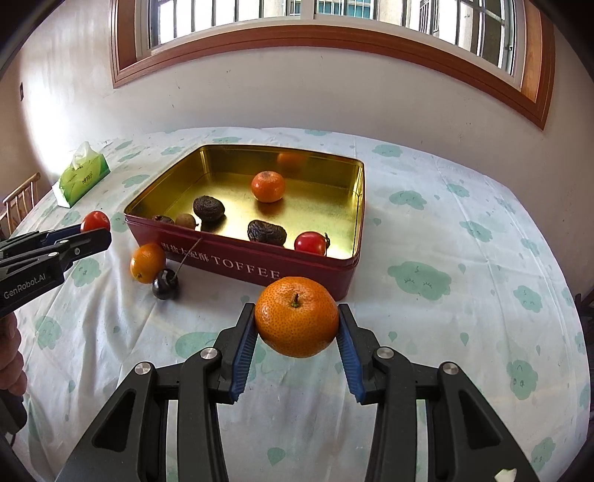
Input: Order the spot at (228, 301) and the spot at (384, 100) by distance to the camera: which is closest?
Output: spot at (228, 301)
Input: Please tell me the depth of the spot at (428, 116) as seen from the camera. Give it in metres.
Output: 0.458
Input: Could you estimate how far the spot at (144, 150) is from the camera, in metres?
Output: 0.440
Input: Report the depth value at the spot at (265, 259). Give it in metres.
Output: 0.167
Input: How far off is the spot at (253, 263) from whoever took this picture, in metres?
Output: 0.174
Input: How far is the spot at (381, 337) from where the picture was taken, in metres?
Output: 0.162
